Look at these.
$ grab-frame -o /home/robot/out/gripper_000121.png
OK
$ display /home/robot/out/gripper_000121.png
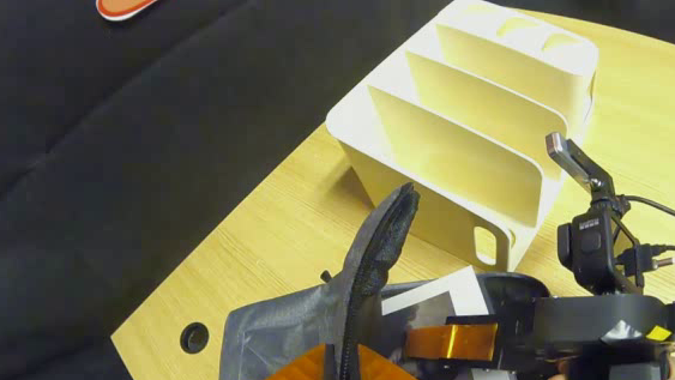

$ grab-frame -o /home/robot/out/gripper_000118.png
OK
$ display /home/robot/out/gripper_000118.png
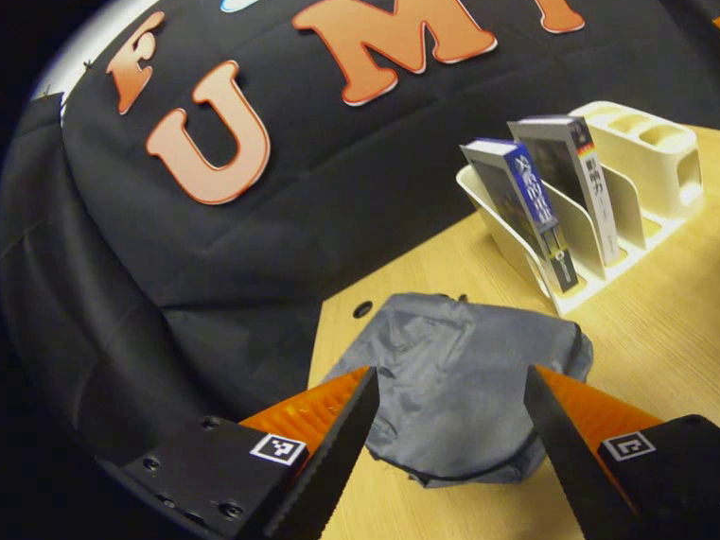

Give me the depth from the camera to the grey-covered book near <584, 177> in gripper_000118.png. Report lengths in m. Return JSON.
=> {"result_m": 0.271}
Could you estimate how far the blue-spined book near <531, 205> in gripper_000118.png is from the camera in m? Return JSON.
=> {"result_m": 0.294}
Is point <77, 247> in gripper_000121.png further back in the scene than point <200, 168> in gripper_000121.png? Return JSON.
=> {"result": false}
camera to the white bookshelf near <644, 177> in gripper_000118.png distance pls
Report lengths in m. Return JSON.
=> {"result_m": 0.281}
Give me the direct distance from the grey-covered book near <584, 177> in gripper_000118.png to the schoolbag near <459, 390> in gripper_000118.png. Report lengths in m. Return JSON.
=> {"result_m": 0.332}
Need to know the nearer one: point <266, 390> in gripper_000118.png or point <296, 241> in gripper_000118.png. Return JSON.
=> {"result": "point <296, 241> in gripper_000118.png"}
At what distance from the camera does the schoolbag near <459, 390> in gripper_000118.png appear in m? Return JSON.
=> {"result_m": 0.320}
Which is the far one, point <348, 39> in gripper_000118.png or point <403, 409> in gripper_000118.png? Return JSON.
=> {"result": "point <348, 39> in gripper_000118.png"}
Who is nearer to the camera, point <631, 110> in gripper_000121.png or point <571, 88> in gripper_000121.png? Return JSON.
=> {"result": "point <571, 88> in gripper_000121.png"}
